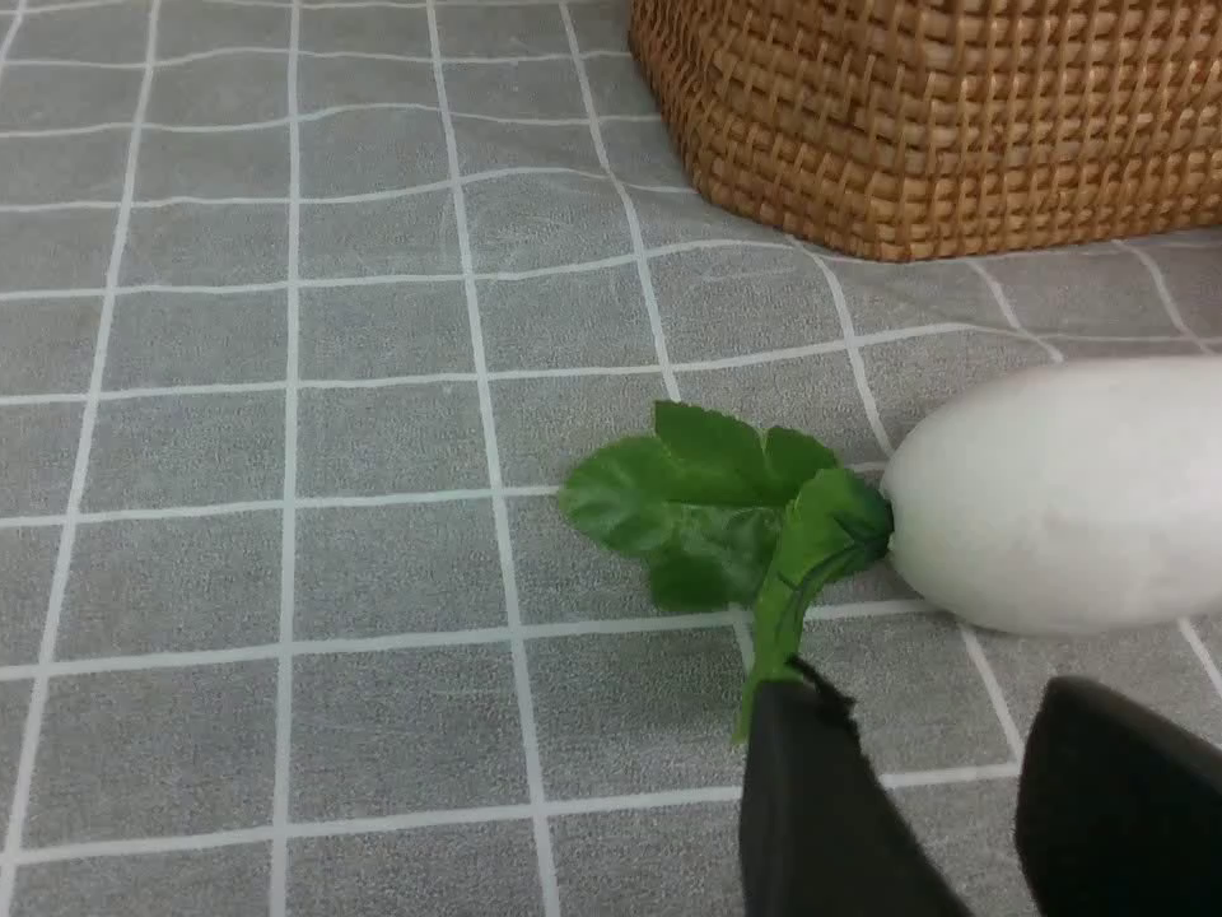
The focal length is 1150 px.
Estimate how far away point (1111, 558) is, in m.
0.21
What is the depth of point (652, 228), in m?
0.35
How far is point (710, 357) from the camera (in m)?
0.31
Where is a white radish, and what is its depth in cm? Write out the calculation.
Location: (1091, 485)
Edge pixels: (1084, 362), (1096, 631)
Span in pixels = √((1096 − 1084)² + (631 − 362)²) = 269 px
Real span ≈ 5.3 cm
Depth = focal length × real span / span in pixels = 1150 × 5.3 / 269 = 22.7 cm
